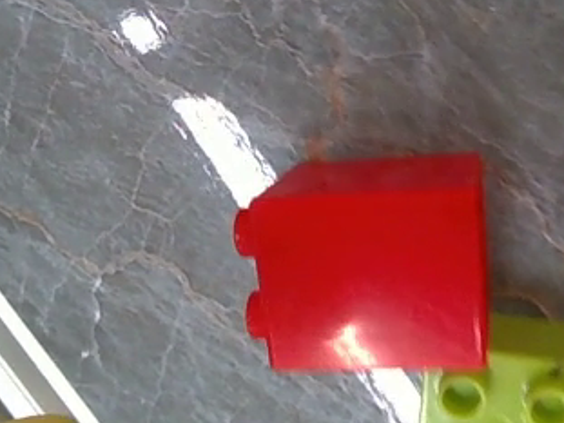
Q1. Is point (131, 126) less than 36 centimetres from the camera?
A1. Yes.

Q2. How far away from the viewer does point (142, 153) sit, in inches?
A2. 6.3 inches from the camera.

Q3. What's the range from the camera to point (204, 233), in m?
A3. Depth: 0.160 metres.

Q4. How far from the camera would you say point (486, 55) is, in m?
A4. It's 0.133 metres away.

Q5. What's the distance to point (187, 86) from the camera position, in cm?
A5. Roughly 15.2 centimetres.

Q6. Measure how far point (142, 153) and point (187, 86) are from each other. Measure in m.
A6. Best guess: 0.019 metres.

